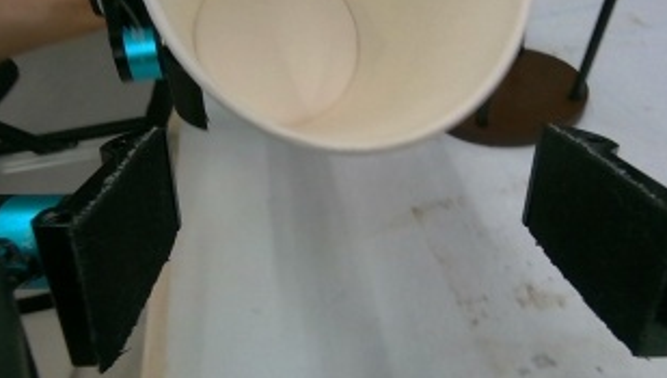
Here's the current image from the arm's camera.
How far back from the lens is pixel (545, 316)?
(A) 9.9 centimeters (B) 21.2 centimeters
B
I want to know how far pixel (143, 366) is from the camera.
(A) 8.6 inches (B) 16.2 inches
A
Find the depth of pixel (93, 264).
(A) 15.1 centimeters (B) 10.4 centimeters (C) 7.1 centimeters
C
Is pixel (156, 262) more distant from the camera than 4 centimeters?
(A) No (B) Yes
B
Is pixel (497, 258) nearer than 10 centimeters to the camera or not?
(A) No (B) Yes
A
